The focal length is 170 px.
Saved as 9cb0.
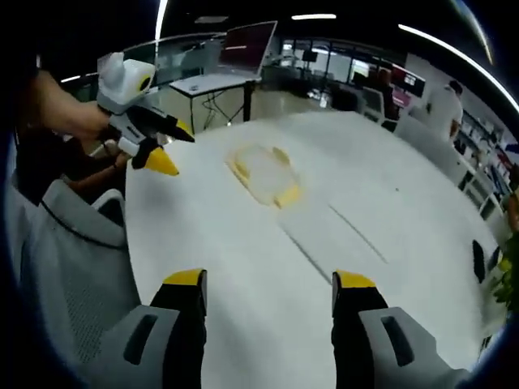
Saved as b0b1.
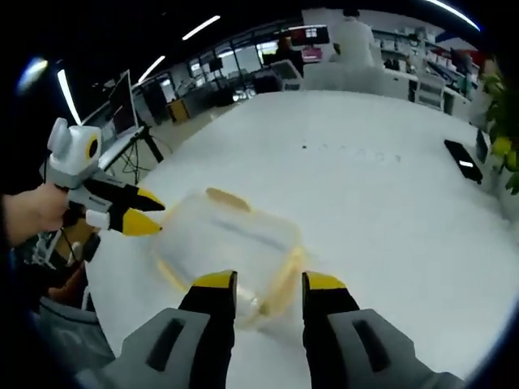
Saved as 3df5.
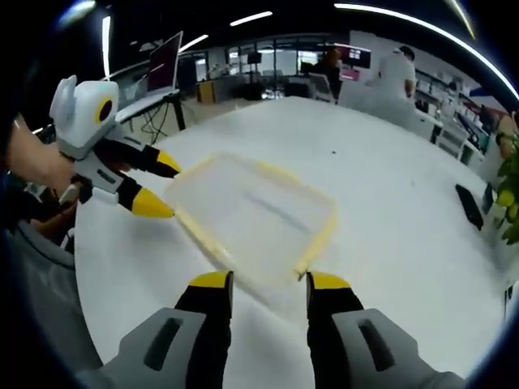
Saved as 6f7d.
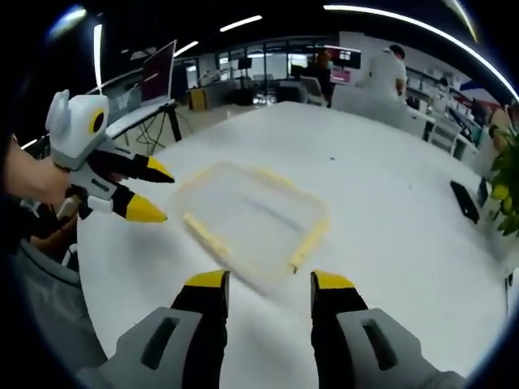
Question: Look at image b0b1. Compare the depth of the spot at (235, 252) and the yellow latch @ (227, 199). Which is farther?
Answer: The yellow latch @ (227, 199).

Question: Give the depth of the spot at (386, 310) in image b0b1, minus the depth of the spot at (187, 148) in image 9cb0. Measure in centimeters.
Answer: -30.0 centimetres.

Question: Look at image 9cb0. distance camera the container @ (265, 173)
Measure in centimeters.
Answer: Approx. 36.1 centimetres.

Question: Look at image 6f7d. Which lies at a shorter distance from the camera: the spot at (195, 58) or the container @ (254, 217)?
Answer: The container @ (254, 217).

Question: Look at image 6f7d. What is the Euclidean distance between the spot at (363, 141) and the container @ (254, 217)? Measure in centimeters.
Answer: Approx. 44.9 centimetres.

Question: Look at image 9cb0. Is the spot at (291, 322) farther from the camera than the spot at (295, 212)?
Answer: No.

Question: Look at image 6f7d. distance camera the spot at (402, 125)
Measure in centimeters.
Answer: Approx. 65.6 centimetres.

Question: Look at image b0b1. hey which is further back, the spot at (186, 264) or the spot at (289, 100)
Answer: The spot at (289, 100).

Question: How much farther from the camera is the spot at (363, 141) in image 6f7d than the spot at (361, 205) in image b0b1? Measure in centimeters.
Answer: 24.8 centimetres.

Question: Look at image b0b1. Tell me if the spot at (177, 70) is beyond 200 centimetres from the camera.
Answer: Yes.

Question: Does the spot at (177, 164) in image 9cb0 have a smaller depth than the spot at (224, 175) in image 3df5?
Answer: No.

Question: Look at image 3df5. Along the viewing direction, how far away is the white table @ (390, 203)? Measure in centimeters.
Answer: Approx. 24.5 centimetres.

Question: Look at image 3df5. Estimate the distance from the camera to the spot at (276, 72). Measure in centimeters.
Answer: Approx. 372.2 centimetres.

